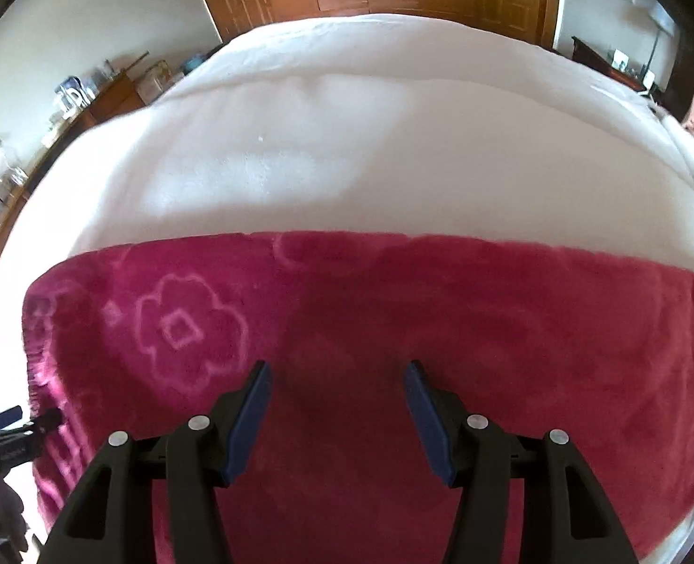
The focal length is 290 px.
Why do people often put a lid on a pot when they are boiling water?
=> A lid keeps heat and steam in, so the water boils sooner and uses less energy.
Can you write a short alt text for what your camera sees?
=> A robot gripper hovers over a plush deep pink cloth with a flower pattern, spread on a white bed in a bedroom.
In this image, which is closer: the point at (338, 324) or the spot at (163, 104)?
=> The point at (338, 324), by the look of it.
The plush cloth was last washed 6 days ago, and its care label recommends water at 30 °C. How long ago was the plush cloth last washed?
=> 6 days ago
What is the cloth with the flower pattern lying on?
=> A white bed cover
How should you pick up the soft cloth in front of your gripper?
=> Pinch a fold or an edge of it between the fingers and lift slowly so it doesn't slip or snag.
